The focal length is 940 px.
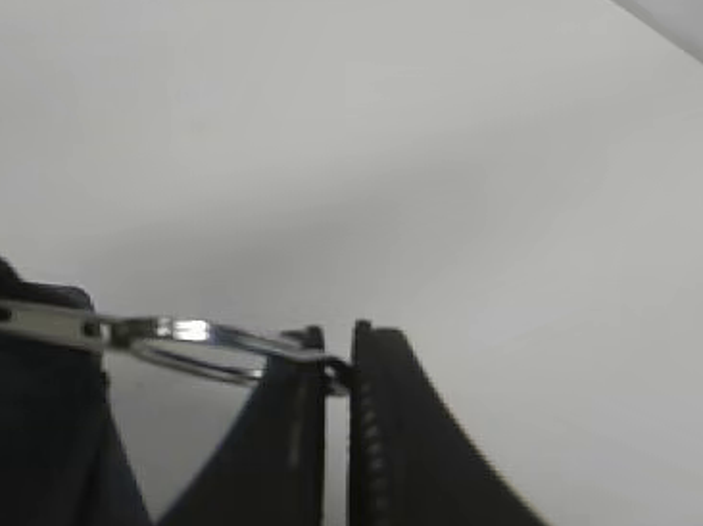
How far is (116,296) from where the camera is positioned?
1.171 ft

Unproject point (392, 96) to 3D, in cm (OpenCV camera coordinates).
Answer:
(1.8, -7.3, 41.0)

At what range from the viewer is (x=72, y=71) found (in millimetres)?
442

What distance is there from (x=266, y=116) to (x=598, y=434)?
197 mm

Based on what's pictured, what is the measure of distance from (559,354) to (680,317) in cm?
4.4

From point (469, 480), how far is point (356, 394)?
21mm

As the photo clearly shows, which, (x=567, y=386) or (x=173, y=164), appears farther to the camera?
(x=173, y=164)

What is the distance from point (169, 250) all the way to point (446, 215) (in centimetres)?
10.7

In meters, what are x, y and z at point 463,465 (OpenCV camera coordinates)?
(0.010, 0.019, 0.088)

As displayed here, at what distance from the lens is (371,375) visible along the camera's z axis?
10.5 cm

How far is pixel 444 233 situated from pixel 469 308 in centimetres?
3.6

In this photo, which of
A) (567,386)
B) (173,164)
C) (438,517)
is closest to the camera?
(438,517)

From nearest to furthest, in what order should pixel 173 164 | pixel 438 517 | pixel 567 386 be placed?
1. pixel 438 517
2. pixel 567 386
3. pixel 173 164

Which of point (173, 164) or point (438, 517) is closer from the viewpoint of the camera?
point (438, 517)

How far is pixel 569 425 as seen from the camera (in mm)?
302

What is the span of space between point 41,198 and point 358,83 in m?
0.145

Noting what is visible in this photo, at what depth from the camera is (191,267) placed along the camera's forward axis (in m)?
0.358

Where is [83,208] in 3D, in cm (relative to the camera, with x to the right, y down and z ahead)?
(-10.9, -2.2, 38.2)

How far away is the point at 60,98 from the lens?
0.428 meters

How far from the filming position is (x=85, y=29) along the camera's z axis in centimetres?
46.3

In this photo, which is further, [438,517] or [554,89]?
[554,89]

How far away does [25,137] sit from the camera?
414 mm

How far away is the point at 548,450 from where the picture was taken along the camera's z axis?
0.975 feet
